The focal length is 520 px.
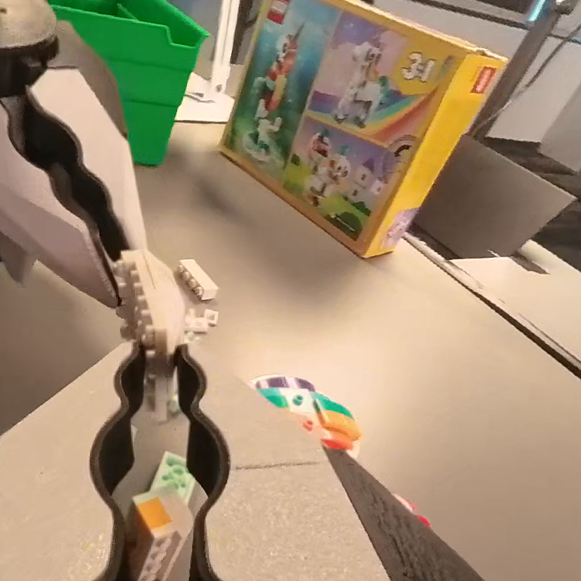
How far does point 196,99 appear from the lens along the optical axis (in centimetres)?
64.9

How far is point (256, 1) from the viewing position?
5.865 feet

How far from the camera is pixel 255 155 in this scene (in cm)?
51.1

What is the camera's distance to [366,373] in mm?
320

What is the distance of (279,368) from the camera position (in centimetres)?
29.3

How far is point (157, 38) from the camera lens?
1.302 feet
